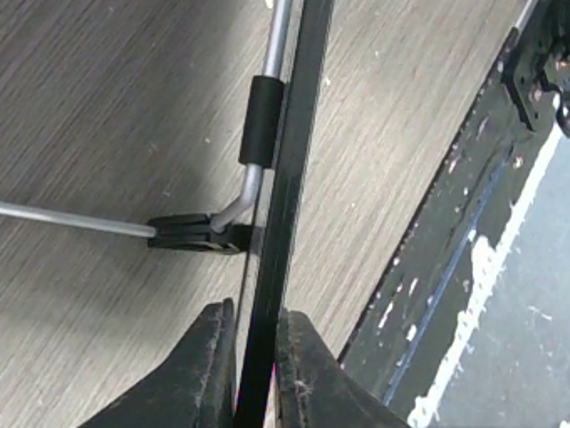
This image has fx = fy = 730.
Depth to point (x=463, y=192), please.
It's roughly 21.4in from the lens.
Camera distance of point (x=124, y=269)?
About 12.8in from the camera.
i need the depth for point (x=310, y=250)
About 16.5in from the camera.
